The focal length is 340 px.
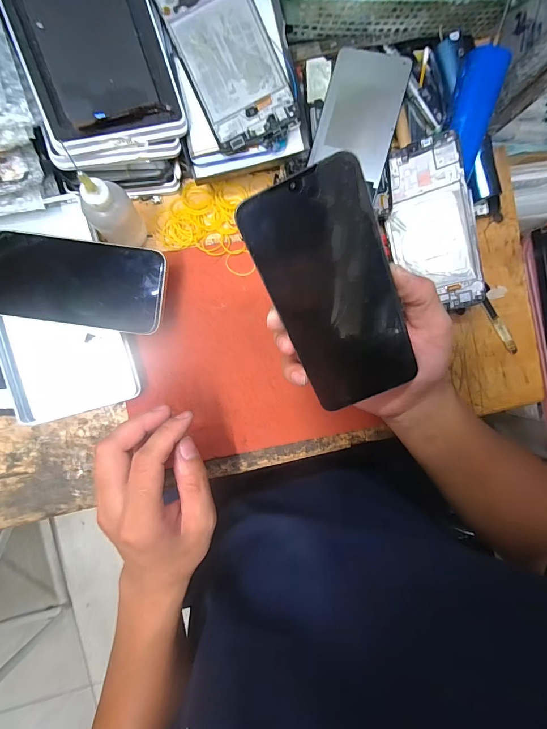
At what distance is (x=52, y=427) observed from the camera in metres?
0.32

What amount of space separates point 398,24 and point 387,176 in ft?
0.46

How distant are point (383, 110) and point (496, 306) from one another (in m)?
0.23

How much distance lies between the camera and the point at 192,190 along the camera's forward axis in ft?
1.07

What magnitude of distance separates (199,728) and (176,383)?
24.6 centimetres

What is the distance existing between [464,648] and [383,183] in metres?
0.36

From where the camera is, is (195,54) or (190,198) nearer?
(195,54)

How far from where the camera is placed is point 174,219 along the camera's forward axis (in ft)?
1.06

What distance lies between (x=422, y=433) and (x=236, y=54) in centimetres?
34.5

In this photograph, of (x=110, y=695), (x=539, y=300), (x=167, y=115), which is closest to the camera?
(x=167, y=115)

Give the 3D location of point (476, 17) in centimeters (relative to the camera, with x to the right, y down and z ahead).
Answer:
(18.9, -32.3, 31.6)

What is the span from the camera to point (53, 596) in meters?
0.97

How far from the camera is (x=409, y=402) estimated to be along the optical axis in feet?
0.90

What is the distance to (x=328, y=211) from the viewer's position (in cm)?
19.6

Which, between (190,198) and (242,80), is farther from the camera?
(190,198)

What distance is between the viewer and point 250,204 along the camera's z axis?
0.632 ft

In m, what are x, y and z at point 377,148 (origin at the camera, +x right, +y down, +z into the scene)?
(0.095, -0.197, 0.311)

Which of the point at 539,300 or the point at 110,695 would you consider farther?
the point at 539,300

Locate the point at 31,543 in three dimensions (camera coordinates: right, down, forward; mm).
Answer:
(-666, 492, 936)

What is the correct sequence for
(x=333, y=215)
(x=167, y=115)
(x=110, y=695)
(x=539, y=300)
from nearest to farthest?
(x=333, y=215)
(x=167, y=115)
(x=110, y=695)
(x=539, y=300)

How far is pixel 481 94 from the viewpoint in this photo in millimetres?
294

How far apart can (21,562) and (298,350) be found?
1.14 meters

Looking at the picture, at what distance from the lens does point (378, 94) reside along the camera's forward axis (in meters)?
0.31
